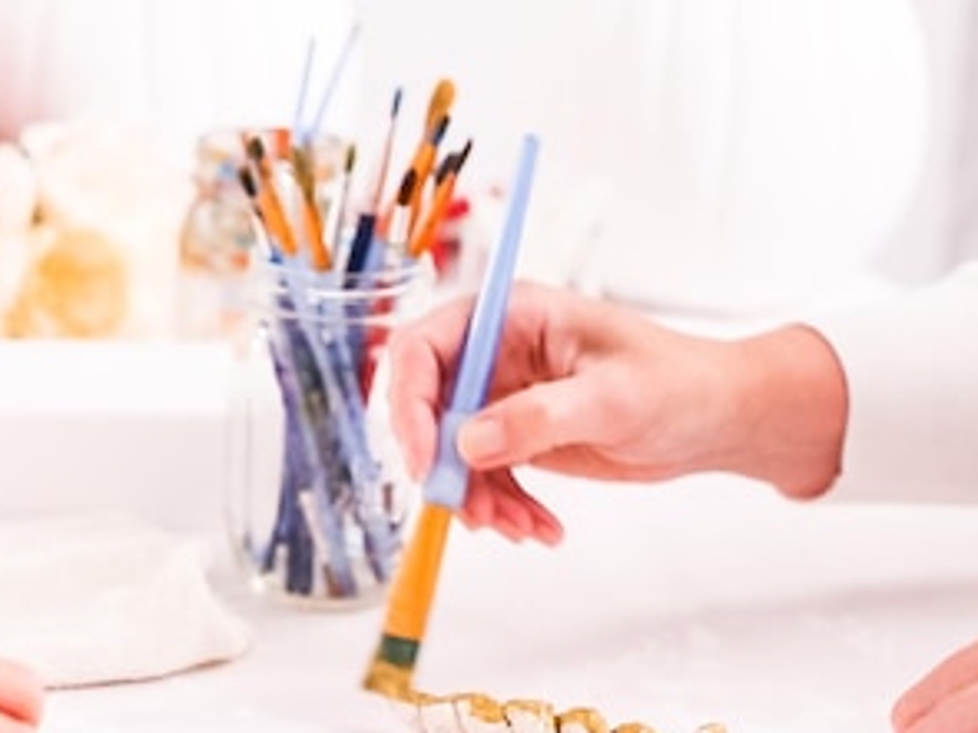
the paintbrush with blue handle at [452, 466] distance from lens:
1.44 meters
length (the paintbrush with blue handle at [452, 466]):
0.20 meters
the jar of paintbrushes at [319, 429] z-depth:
1.51 meters
